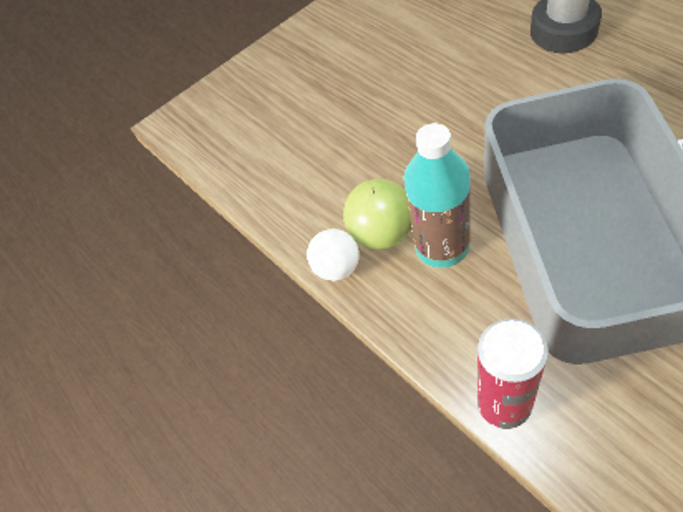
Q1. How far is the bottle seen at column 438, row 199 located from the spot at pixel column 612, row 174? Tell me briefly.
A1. About 25.8 cm apart.

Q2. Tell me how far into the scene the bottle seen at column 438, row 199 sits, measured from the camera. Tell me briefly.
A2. About 52.5 cm.

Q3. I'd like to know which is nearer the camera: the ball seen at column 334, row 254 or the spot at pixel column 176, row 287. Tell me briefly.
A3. The nearer one is the ball seen at column 334, row 254.

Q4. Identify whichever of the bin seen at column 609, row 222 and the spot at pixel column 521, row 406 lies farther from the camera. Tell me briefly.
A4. My answer is the bin seen at column 609, row 222.

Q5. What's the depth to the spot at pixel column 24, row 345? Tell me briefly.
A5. About 172.9 cm.

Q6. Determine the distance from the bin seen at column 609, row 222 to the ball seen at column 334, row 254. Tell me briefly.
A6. Best guess: 30.9 cm.

